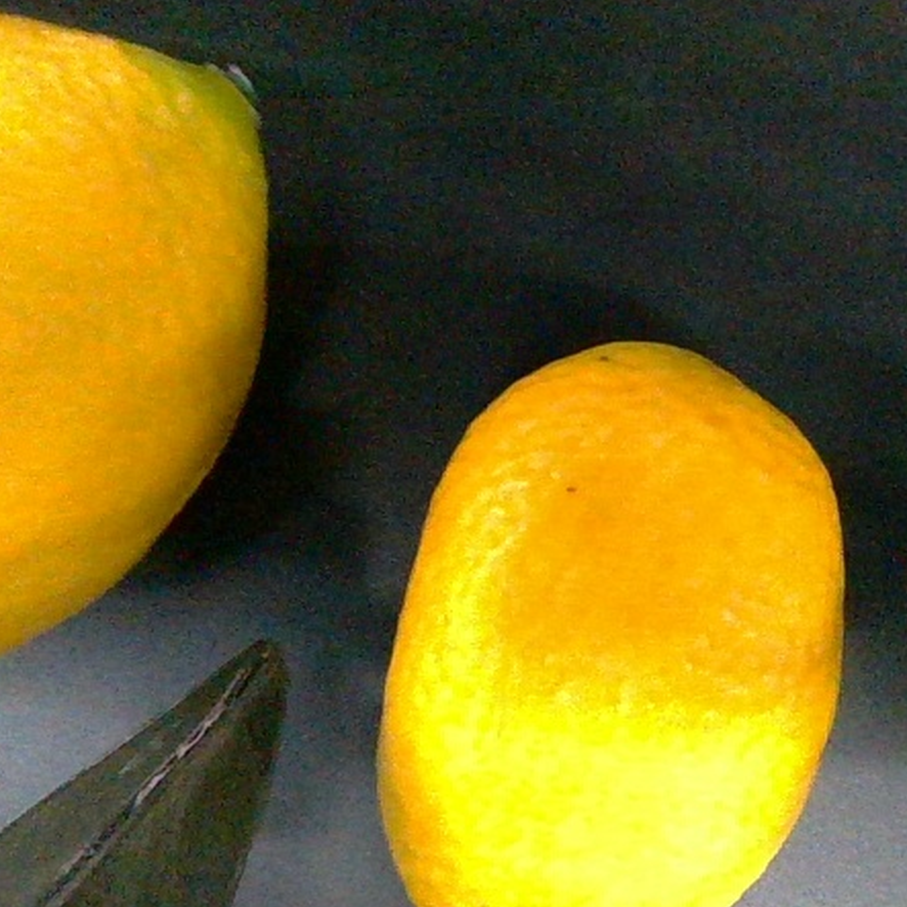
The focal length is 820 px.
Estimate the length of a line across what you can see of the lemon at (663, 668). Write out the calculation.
Real span ≈ 5.1 cm
Opposite edges: (396, 639), (840, 688)
Span in pixels = √((840 - 396)² + (688 - 639)²) = 447 px
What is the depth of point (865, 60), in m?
0.146
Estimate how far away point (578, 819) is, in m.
0.082
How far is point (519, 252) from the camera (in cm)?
13.8
